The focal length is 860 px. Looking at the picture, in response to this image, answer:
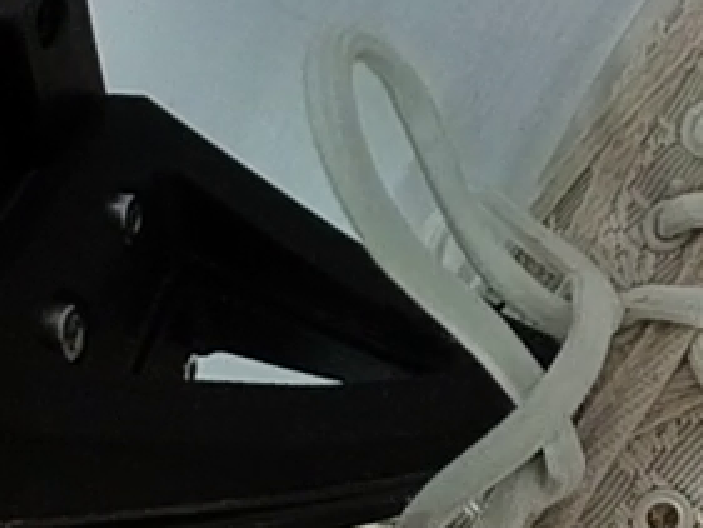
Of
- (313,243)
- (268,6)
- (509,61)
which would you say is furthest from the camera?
(268,6)

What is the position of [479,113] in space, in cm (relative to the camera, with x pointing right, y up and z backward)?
(3.2, 3.7, -21.2)

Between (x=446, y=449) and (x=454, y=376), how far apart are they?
0.010 metres

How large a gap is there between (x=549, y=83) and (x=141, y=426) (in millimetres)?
135

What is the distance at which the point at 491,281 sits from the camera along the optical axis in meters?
0.128

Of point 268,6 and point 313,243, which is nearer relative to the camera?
point 313,243

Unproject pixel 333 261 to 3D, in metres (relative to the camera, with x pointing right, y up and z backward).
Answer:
(-0.002, 0.000, -0.121)

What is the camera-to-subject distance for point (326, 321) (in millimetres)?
126

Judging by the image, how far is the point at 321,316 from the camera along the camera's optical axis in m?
0.126

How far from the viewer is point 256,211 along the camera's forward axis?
0.124m

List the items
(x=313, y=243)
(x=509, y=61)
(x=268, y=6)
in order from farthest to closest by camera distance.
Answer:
(x=268, y=6)
(x=509, y=61)
(x=313, y=243)

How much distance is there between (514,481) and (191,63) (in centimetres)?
23.4

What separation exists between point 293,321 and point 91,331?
1.28 inches

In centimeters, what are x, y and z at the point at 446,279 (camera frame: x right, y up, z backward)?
(1.3, -0.2, -11.5)

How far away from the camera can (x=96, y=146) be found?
0.123m

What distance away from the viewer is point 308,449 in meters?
0.102

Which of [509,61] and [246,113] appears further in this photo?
[246,113]

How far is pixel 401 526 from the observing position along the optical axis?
106 mm

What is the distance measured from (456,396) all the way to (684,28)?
0.216 ft

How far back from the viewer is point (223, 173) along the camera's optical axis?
0.126 meters

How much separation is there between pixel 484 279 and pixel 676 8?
52 mm

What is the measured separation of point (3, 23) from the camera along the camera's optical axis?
0.106 meters
